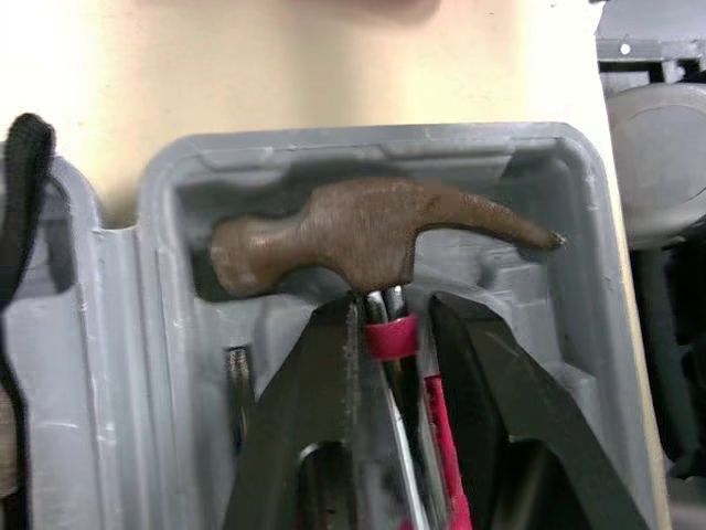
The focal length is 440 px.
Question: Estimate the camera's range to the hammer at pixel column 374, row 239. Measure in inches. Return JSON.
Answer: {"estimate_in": 3.7}

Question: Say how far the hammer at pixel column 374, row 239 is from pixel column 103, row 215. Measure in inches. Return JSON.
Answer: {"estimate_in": 2.4}

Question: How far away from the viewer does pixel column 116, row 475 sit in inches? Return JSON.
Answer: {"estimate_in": 3.5}

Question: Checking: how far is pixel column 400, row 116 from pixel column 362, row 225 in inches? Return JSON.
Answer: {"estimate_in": 1.9}

